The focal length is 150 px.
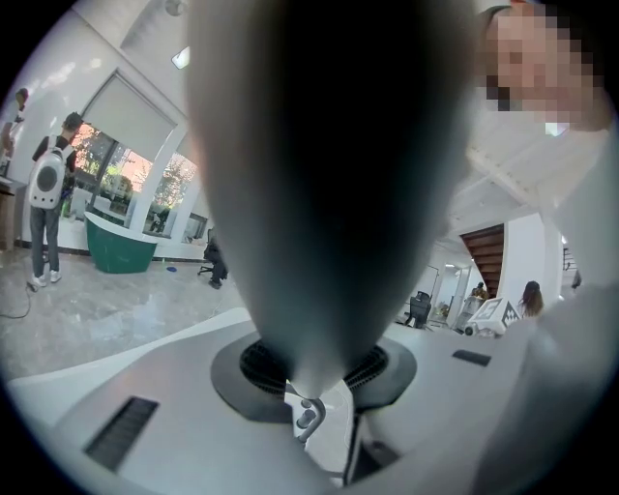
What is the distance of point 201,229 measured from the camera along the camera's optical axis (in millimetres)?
3309

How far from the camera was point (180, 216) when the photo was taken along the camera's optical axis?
2537 millimetres

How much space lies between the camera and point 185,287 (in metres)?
1.89

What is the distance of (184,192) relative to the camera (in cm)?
247.3

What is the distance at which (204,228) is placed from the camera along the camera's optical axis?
3386mm

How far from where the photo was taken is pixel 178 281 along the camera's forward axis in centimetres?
193.9

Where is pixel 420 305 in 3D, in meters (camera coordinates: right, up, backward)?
(1.981, -1.137, -2.120)

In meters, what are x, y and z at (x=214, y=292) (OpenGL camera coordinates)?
(-1.668, -0.873, -2.211)

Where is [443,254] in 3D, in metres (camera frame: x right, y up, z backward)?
(4.269, -0.385, -3.675)

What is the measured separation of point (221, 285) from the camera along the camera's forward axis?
8.521 feet

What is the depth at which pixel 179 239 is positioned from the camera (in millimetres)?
2620

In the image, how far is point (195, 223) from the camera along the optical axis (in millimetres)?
3099

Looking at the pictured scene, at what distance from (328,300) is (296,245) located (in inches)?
0.98

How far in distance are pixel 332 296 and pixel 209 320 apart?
1064 millimetres
